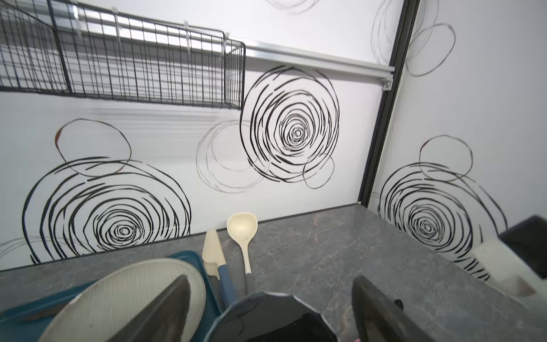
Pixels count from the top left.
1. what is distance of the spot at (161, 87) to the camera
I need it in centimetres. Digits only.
39.2
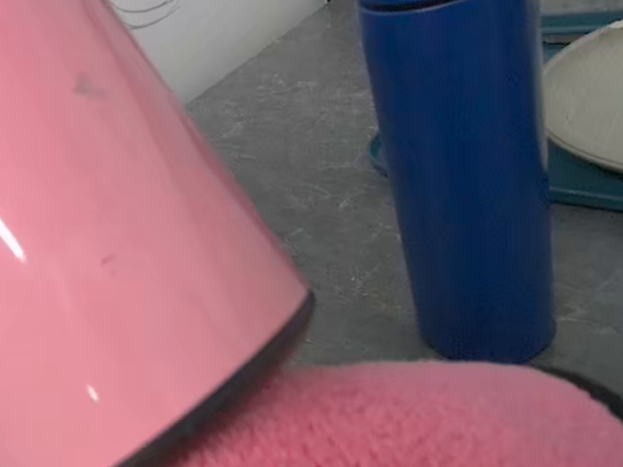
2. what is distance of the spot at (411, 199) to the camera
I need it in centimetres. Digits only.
31.0
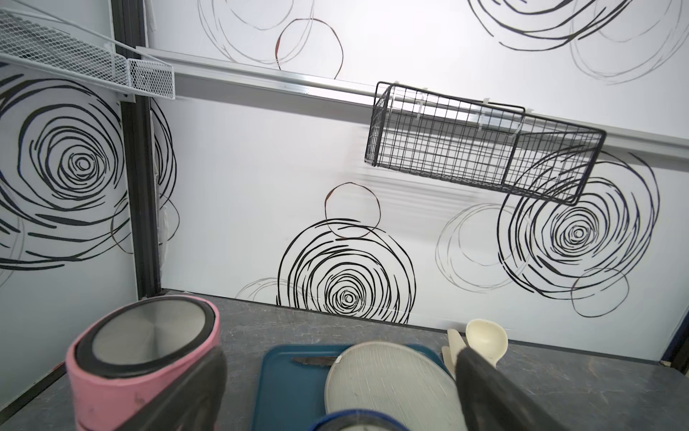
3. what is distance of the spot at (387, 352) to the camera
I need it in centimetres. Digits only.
41.1
